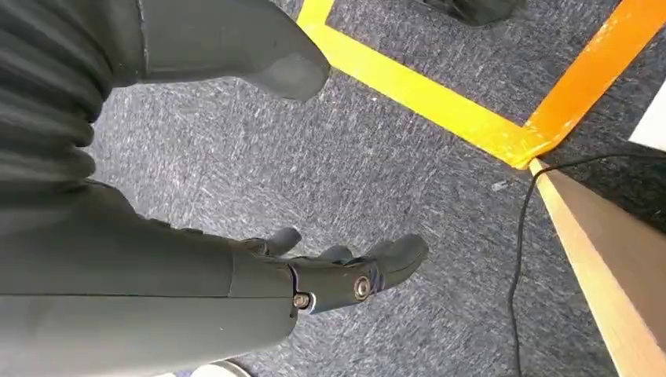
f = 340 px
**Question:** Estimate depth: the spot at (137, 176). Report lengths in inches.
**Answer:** 42.4 in

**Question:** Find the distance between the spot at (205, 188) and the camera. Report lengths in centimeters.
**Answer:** 95.5 cm

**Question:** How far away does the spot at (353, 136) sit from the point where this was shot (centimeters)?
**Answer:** 72.6 cm

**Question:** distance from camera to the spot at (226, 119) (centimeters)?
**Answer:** 86.7 cm

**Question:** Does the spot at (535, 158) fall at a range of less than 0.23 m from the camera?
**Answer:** No

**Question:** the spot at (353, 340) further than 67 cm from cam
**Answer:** Yes

